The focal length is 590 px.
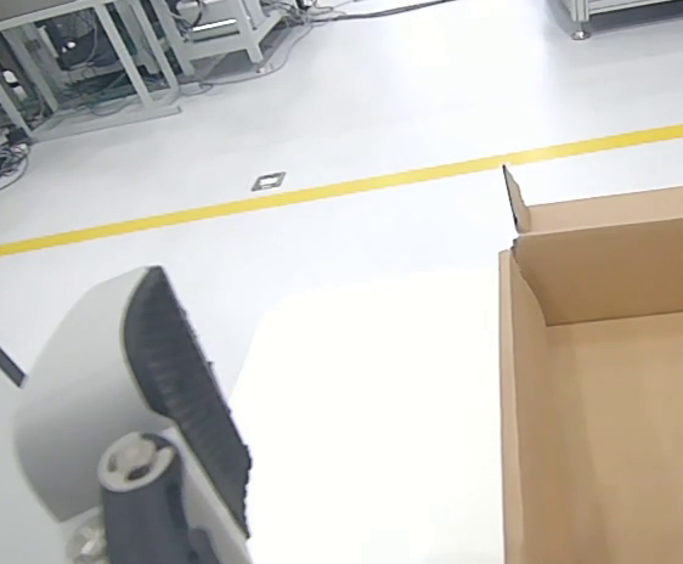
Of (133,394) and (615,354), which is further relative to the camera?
(615,354)

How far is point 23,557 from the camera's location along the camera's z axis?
1.791ft

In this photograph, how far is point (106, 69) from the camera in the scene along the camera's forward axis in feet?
13.105

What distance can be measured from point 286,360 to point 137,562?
0.371 meters

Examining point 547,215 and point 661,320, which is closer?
point 661,320

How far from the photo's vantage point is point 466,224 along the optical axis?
184.7 cm

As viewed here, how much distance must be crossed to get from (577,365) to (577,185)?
1655mm

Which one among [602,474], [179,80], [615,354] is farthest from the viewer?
[179,80]

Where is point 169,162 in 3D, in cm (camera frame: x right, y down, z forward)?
(-78.3, -55.3, 290.5)

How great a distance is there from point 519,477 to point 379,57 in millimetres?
3270

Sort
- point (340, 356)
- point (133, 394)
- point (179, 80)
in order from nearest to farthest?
point (133, 394) < point (340, 356) < point (179, 80)

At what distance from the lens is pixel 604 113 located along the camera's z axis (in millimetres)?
2118

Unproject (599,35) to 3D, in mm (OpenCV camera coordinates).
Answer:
(1233, -1205, 2643)

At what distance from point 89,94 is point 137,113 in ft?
2.522

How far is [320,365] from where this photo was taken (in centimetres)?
42.9

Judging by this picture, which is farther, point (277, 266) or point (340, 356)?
point (277, 266)

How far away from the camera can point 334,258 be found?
6.294 feet

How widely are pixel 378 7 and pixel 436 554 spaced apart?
4095 mm

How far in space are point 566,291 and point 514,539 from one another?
8.00 inches

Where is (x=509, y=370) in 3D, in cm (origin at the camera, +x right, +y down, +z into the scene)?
(8.0, 4.2, 27.1)

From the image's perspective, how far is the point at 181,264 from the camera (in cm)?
217.0

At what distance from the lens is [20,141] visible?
149.39 inches

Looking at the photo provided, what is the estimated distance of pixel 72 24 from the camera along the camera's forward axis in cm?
384.4
